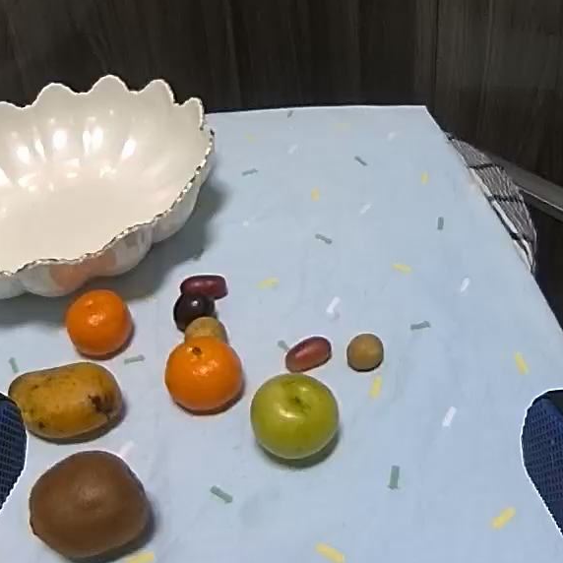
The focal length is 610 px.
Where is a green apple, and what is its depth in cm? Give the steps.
Pixel: (293, 412)
Opposite edges: (250, 416), (338, 416)
Apparent size = 338 - 250 = 88 px
Real size ≈ 4.6 cm
Distance from the camera = focal length · real size / apparent size = 610 · 4.6 / 88 = 31.9 cm
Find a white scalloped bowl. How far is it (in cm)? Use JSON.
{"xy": [42, 200], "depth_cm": 54.3}
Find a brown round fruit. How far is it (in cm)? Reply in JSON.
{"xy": [86, 502], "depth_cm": 26.2}
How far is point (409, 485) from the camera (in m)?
0.300
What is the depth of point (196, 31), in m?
0.868
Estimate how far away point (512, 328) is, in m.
0.377
